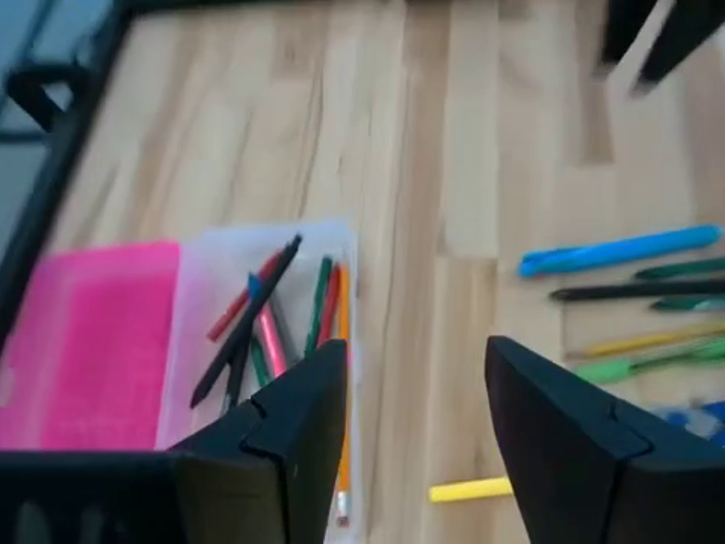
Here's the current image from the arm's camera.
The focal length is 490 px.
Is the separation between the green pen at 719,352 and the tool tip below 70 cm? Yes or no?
Yes.
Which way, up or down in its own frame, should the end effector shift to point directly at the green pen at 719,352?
Down.
